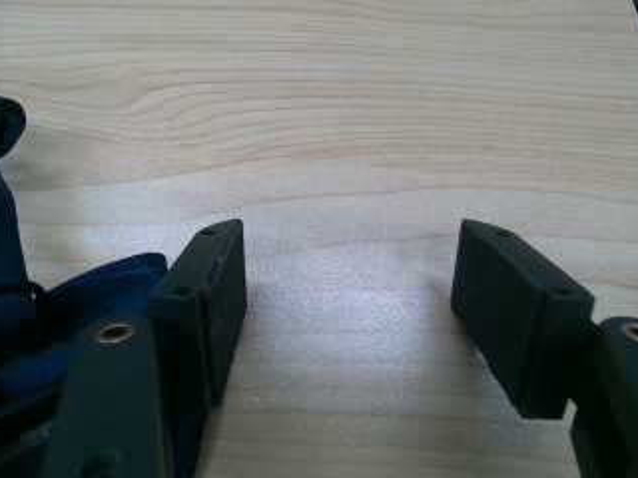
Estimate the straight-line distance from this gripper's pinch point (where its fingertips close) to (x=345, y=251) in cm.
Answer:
0.7

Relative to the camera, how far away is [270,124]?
0.140 metres

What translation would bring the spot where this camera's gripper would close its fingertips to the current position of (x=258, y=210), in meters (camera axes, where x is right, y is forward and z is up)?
(-0.025, 0.012, 0.015)

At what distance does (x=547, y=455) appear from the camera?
9.6cm

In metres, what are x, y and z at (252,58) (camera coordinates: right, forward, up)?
(-0.024, 0.155, 0.065)

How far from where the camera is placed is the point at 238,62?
15.4 cm

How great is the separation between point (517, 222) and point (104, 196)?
0.120m

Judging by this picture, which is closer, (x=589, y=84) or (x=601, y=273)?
(x=601, y=273)

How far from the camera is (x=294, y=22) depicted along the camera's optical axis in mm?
165

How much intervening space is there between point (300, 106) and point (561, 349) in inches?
4.20

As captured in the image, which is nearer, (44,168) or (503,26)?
(44,168)

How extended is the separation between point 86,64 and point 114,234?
74 millimetres

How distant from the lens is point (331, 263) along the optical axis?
117 mm

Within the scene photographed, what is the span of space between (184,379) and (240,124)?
9.2 centimetres

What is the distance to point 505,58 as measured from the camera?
0.157 m

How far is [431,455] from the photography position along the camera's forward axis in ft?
0.314

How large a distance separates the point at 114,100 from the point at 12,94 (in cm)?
3.5

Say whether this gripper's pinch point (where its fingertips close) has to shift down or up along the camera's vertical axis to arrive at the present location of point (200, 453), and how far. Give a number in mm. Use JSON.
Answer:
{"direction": "down", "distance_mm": 41}

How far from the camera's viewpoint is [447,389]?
0.103 m

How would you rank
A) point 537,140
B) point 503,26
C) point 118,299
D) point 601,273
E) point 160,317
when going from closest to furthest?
point 160,317 < point 118,299 < point 601,273 < point 537,140 < point 503,26

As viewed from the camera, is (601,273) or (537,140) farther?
(537,140)

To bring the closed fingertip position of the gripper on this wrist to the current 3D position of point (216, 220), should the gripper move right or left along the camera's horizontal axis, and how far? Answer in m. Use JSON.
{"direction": "left", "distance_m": 0.037}

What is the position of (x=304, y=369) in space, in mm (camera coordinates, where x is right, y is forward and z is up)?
(-4, 104, -31)

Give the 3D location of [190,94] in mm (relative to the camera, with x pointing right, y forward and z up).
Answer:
(-43, 146, 49)

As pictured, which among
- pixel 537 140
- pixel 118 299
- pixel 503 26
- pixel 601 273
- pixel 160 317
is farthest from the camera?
pixel 503 26

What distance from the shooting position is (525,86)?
5.92 inches

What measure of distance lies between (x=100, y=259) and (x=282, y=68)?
0.088m
